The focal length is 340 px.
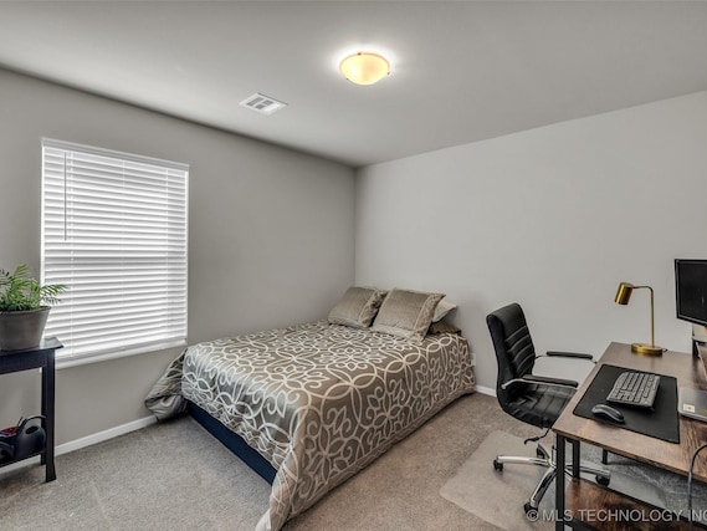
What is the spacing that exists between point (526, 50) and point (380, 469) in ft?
8.48

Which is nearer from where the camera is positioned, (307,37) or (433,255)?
(307,37)

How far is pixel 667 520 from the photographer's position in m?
1.29

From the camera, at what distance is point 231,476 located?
210cm

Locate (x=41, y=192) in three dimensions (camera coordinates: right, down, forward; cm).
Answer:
(-201, -47, 222)

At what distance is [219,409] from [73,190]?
5.87ft

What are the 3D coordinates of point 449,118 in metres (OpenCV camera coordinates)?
(0.78, -1.19, 2.76)

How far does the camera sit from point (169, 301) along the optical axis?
2817mm

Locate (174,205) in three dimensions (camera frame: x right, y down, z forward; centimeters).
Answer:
(-147, -49, 282)

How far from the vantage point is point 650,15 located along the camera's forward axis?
5.13 feet

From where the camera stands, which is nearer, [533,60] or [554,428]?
[554,428]

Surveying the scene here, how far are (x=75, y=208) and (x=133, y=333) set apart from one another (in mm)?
980

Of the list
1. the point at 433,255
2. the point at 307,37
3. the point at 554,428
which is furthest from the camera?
the point at 433,255

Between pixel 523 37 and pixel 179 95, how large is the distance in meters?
2.19

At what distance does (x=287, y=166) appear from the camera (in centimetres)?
362

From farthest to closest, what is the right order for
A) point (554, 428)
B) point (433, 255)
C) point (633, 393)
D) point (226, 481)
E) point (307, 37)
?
point (433, 255) → point (226, 481) → point (307, 37) → point (633, 393) → point (554, 428)

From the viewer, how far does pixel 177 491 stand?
1966mm

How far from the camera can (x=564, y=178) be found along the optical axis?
2818 millimetres

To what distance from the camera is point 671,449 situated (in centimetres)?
108

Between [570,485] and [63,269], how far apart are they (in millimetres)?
3154

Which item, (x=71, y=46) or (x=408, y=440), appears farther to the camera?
(x=408, y=440)

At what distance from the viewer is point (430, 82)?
2.19 meters

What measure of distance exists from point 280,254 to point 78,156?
5.83 feet
